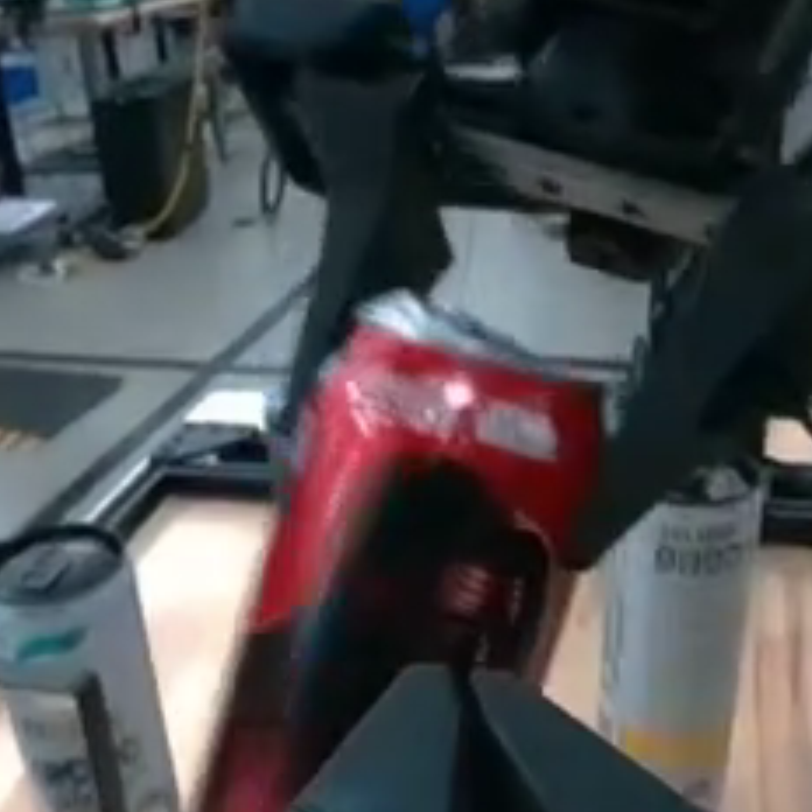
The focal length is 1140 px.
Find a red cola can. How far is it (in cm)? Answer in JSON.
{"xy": [453, 432], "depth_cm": 20.6}
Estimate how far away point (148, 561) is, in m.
0.712
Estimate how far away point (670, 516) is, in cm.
41.9
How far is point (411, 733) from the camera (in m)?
0.088
